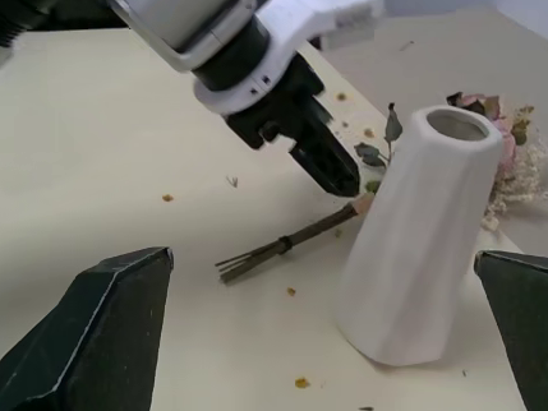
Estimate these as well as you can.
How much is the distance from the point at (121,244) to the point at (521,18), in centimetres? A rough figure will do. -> Around 75 centimetres.
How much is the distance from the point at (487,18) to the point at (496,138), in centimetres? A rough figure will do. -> Around 73 centimetres.
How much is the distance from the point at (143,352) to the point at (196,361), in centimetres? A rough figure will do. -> Around 22 centimetres.
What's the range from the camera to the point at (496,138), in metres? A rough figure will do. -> About 0.23 metres.
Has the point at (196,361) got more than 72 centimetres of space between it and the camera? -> no
